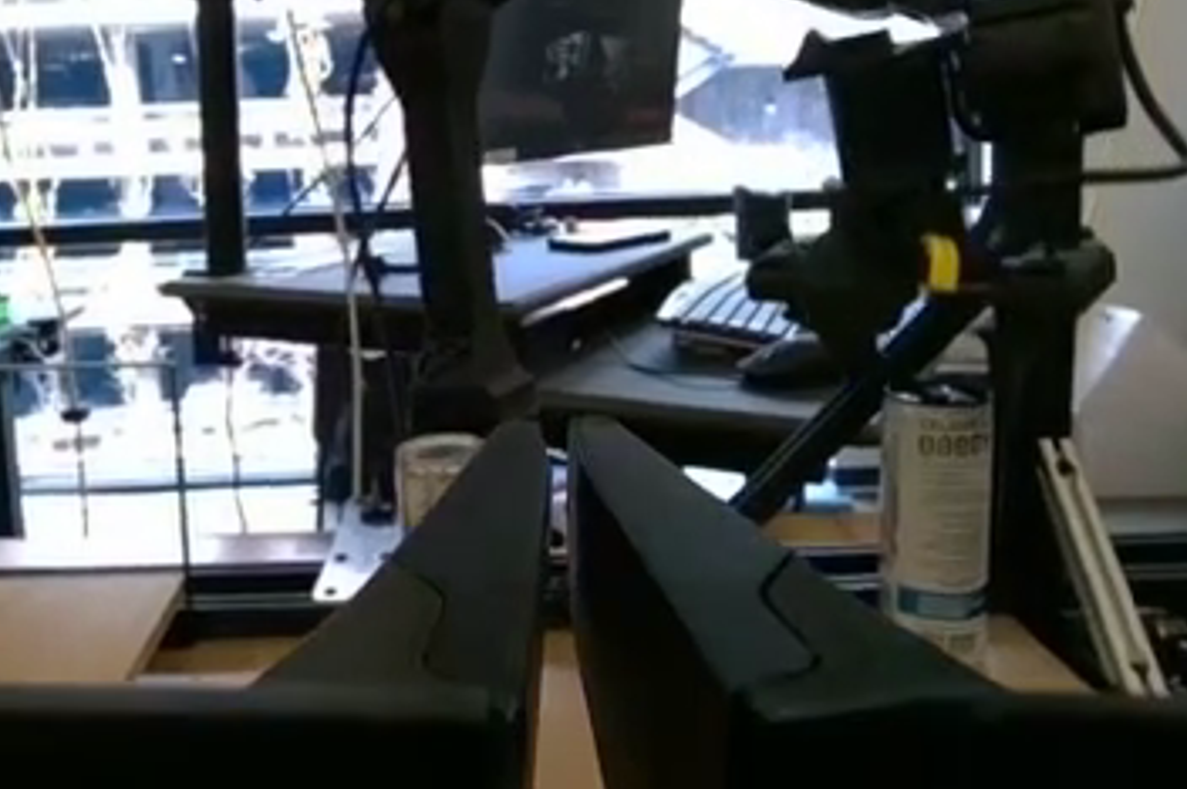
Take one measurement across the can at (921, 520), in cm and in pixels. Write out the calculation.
True span: about 5.6 cm
Edge pixels: (881, 520), (989, 520)
Apparent span = 989 - 881 = 108 px
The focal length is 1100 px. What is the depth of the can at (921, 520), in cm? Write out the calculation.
Depth = focal length * true span / apparent span = 1100 * 5.6 / 108 = 57.0 cm
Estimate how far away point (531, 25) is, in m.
1.15
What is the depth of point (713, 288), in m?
1.24
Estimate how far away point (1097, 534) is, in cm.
61.7
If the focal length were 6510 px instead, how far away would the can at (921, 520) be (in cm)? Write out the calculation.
Depth = focal length * true span / apparent span = 6510 * 5.6 / 108 = 337.6 cm
